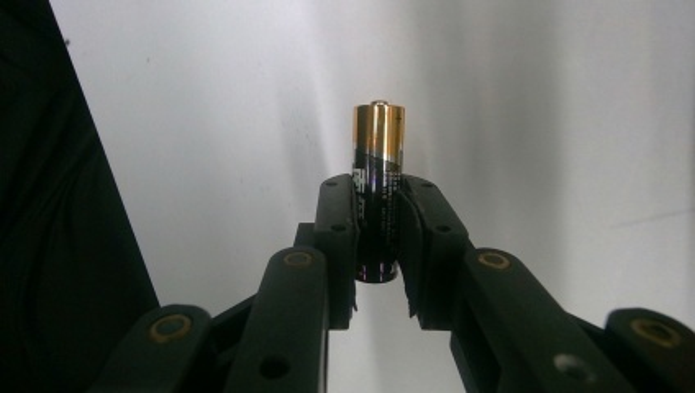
Input: How wide is the small battery where the fingers would close on it? Answer in a sentence.
Output: In reality, the small battery is 11 mm wide.
Input: Next: overall length of the small battery. Answer in a sentence.
Output: Tip to tip, the small battery measures about 52 mm.
Input: How far does the camera sit from the small battery? Answer in a sentence.
Output: The small battery sits 96 mm from the camera.
